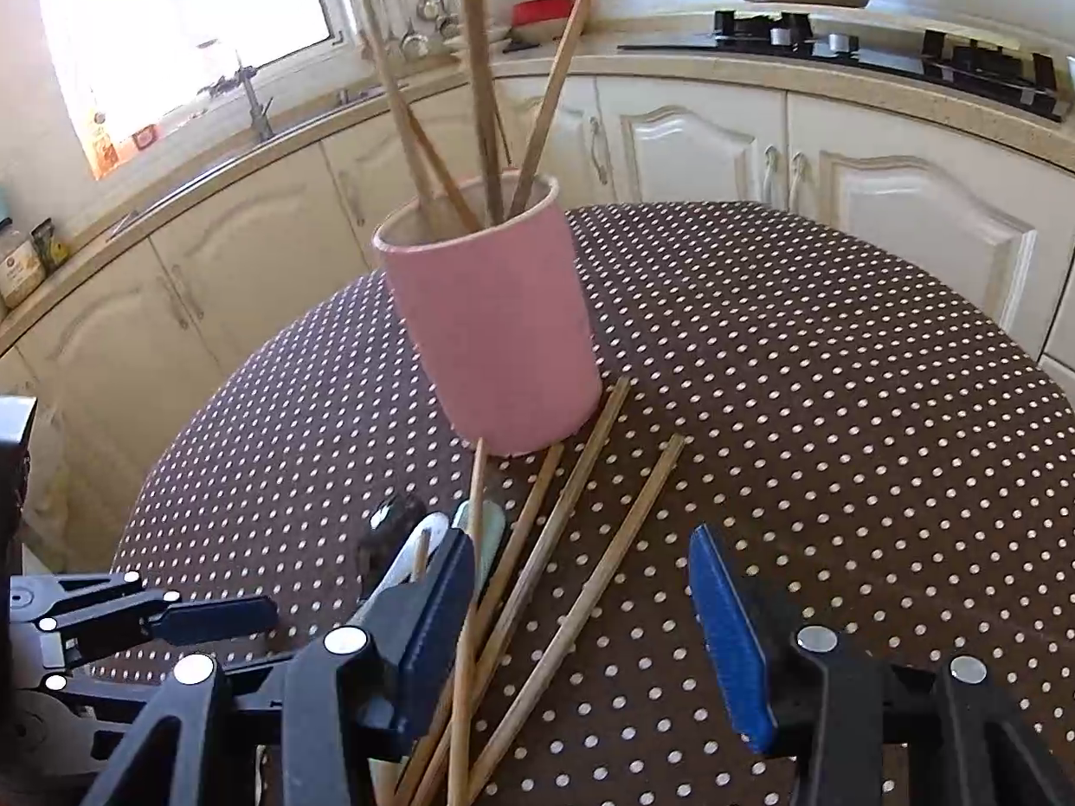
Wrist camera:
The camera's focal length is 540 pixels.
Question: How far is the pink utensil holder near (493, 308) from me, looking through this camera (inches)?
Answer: about 8.1 in

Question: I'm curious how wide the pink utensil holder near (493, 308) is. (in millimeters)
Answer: about 77 mm

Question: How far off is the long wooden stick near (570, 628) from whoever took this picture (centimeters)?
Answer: about 18.0 cm

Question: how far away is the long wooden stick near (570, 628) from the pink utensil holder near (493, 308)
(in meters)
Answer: about 0.124 m

